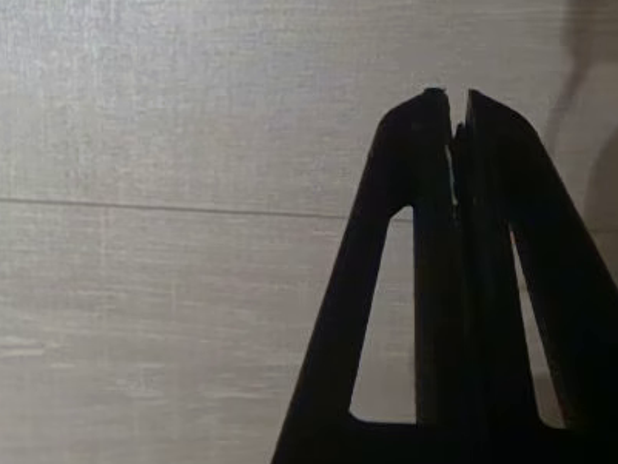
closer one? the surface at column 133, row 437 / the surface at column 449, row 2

surface at column 449, row 2

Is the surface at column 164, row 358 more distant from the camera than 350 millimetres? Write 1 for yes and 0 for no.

1

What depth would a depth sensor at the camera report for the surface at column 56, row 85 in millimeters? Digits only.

524

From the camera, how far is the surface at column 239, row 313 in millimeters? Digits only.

560

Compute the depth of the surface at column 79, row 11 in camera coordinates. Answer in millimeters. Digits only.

510

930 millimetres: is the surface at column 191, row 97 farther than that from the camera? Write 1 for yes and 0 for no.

0

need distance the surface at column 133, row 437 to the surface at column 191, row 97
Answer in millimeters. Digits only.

203

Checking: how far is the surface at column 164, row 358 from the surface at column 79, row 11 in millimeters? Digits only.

195

